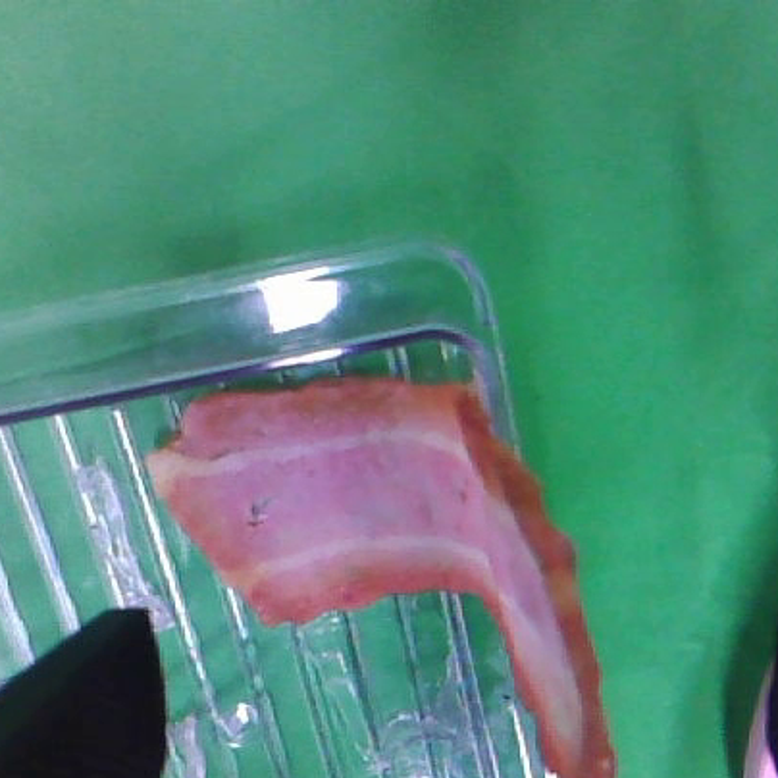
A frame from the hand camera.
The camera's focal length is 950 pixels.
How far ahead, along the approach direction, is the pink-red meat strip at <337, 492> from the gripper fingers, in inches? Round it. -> Approximately 3 in
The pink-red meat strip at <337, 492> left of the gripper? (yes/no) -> Yes
